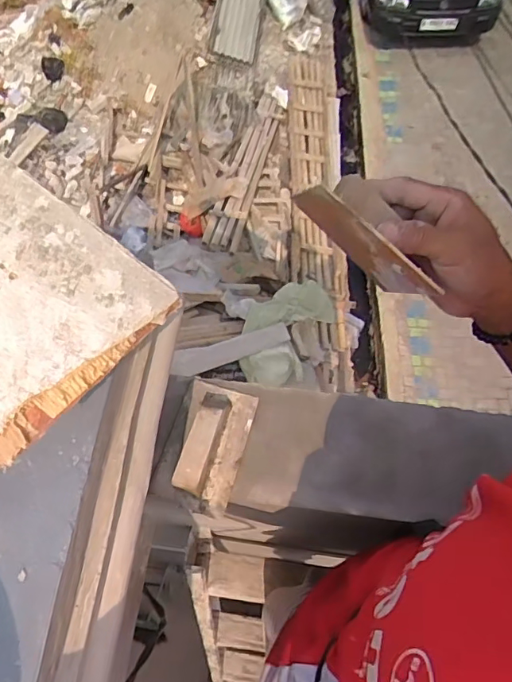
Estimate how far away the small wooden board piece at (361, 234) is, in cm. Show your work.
Edge pixels: (317, 185), (431, 296)
Physical size ≈ 11.9 cm
Size in pixels = √((431 - 317)² + (296 - 185)²) = 159 px
Focal length ≈ 510 px
Distance from the camera = focal length × physical size / size in pixels = 510 × 11.9 / 159 = 38.2 cm
